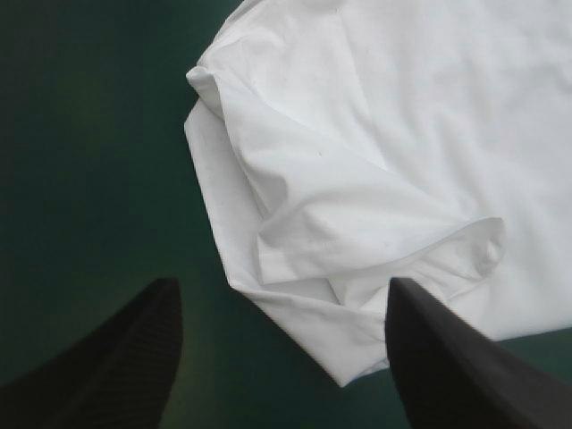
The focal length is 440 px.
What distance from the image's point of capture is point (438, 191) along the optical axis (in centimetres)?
29.2

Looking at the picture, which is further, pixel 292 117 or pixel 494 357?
pixel 292 117

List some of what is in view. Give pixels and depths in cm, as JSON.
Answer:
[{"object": "sleeve", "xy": [374, 242], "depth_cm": 26.9}]

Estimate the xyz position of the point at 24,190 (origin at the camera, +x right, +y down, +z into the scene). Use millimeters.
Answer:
(-192, -1, 332)

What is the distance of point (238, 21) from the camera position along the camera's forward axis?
320 mm

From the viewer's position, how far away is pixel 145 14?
1.119 feet

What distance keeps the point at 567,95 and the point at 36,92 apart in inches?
15.06

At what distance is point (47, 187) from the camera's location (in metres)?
0.330

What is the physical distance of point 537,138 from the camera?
29.4 cm

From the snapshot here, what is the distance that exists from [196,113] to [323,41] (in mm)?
105

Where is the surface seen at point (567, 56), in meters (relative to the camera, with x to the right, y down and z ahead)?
(0.192, -0.092, 0.300)

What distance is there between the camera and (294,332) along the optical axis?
27.9cm

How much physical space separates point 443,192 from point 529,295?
0.082 meters

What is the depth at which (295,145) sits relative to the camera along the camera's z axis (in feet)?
0.934

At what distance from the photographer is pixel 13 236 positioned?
1.075ft

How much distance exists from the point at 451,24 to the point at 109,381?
31.9 centimetres

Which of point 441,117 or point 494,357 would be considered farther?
point 441,117
